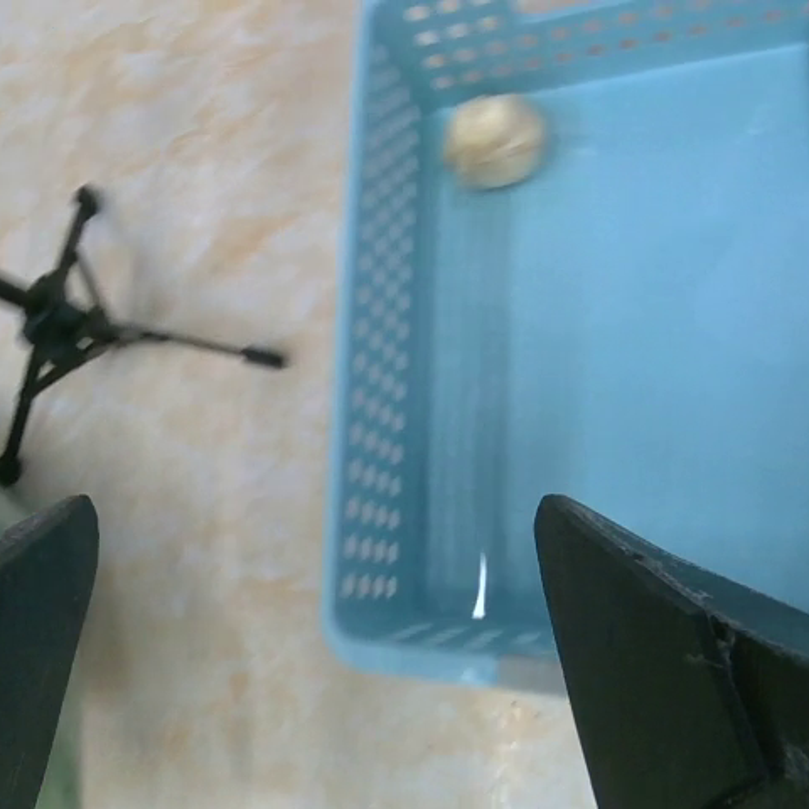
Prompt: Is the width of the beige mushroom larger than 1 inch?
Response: yes

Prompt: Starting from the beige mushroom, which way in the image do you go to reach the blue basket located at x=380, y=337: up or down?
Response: down

